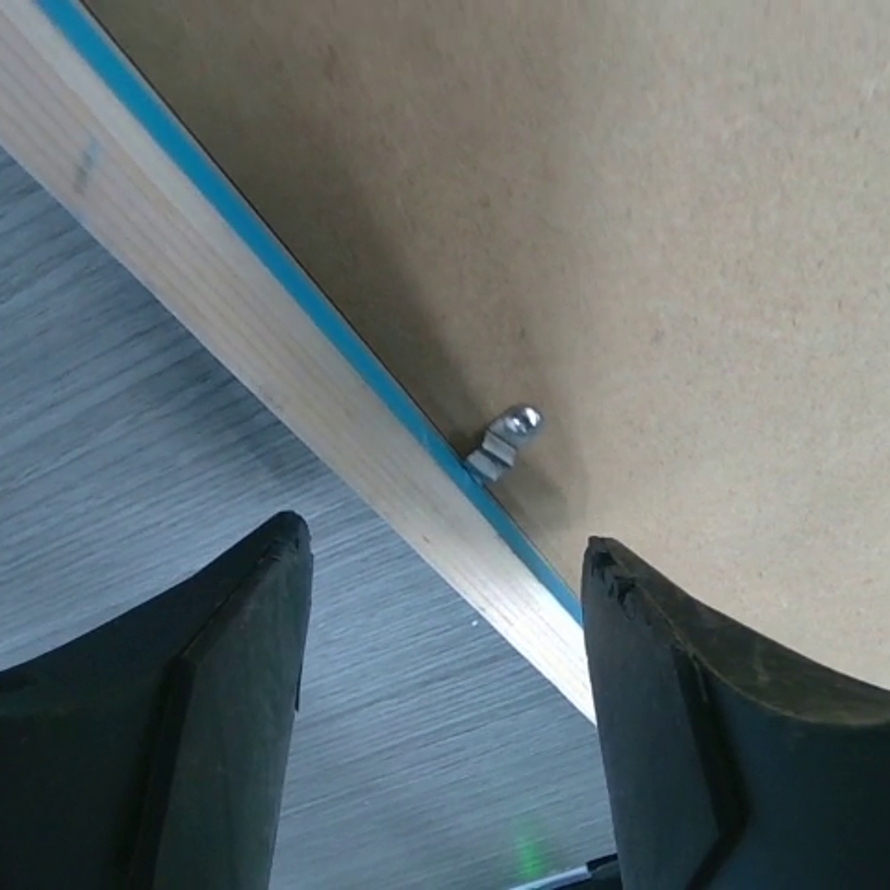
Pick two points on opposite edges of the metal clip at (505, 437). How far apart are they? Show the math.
Real span ≈ 1.7 cm
Edge pixels: (478, 475), (529, 406)
Span in the image = √((529 - 478)² + (475 - 406)²) = 86 px
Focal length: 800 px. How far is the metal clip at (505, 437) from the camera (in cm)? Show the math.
Depth = focal length · real span / span in the image = 800 · 1.7 / 86 = 15.8 cm
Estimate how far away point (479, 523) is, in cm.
14.9
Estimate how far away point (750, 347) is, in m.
0.14
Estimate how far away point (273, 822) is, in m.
0.12
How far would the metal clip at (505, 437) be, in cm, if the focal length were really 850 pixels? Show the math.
Depth = focal length · real span / span in the image = 850 · 1.7 / 86 = 16.8 cm
